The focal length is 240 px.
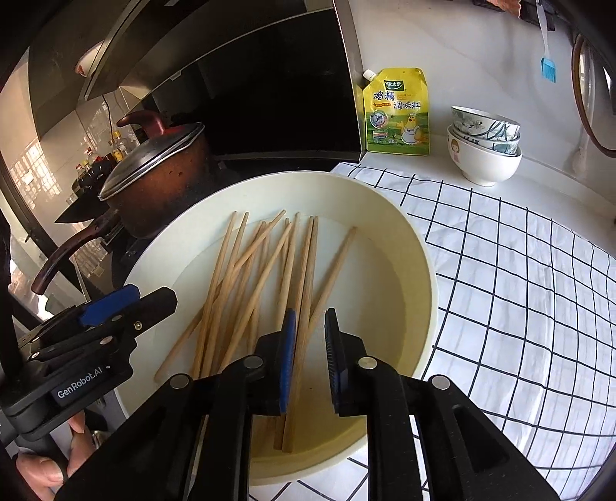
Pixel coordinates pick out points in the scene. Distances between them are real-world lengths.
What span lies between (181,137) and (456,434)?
345 millimetres

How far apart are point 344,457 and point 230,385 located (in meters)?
0.069

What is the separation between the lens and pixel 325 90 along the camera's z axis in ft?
1.095

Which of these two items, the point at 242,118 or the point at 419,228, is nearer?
the point at 419,228

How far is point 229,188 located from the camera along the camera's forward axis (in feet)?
0.869

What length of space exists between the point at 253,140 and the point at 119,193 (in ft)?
1.186

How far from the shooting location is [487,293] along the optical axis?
0.634 feet

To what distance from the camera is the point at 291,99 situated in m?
0.372

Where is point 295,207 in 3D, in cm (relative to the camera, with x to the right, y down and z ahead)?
(-1.6, -6.6, 27.7)

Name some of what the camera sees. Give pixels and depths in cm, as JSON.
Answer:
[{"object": "round white basin", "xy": [424, 251], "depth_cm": 14.7}, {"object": "yellow seasoning pouch", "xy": [397, 112], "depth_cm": 35.4}, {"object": "checked cloth", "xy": [501, 270], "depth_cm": 20.3}]

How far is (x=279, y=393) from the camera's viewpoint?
0.067 m

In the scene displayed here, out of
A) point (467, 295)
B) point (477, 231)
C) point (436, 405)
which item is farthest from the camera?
point (477, 231)

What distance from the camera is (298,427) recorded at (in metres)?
0.143

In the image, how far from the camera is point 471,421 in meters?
0.047

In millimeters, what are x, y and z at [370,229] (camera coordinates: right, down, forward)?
(61, -34, 231)

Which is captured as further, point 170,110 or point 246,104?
point 170,110

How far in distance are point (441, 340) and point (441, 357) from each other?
0.016 m

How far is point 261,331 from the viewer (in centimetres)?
20.0
